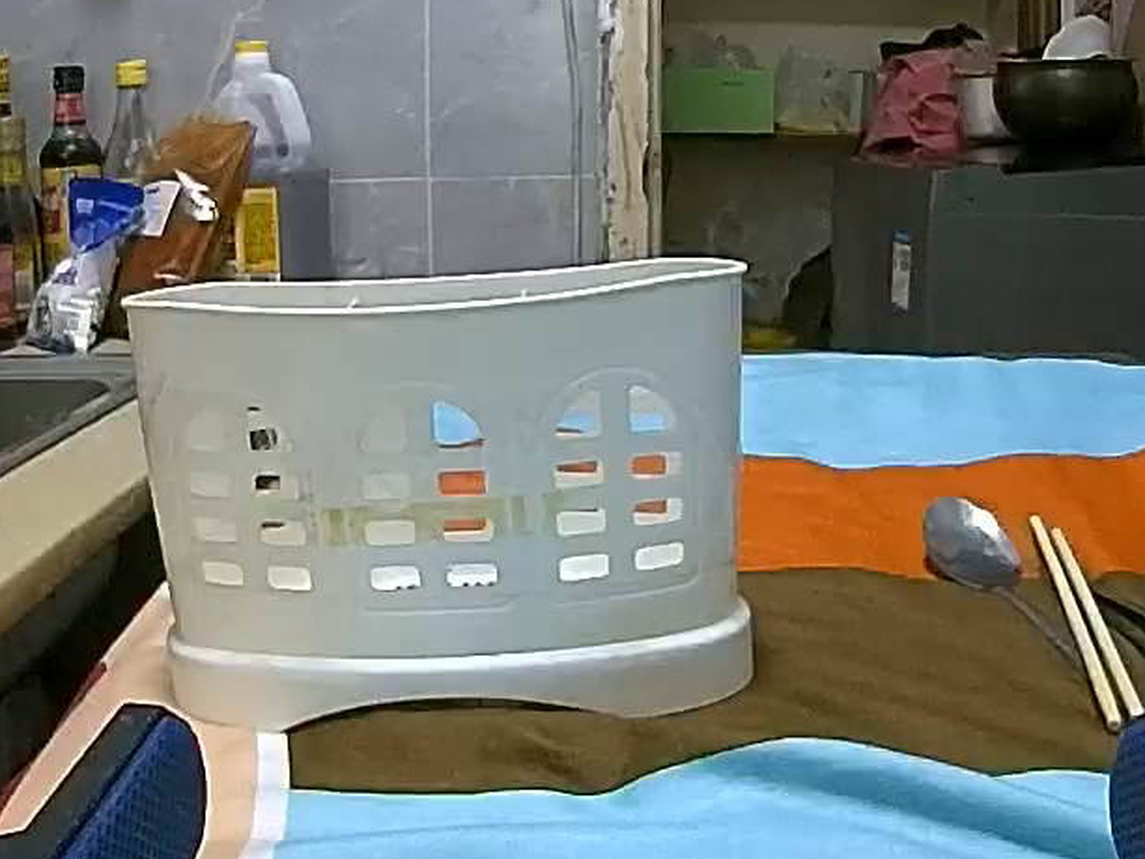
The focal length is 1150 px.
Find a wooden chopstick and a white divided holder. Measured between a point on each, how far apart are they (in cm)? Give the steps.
Wooden chopstick: pixel (1101, 684), depth ≈ 32.4 cm
White divided holder: pixel (415, 490), depth ≈ 31.5 cm
Offset in the image plane ≈ 21.2 cm
Depth offset = 32.4 − 31.5 = 0.9 cm
Straight-line distance = √(offset in the image plane² + depth offset²) = √(21.2² + 0.9²) = 21.2 cm
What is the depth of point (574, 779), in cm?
29.6
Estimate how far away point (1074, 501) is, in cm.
50.7
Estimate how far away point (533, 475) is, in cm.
32.1
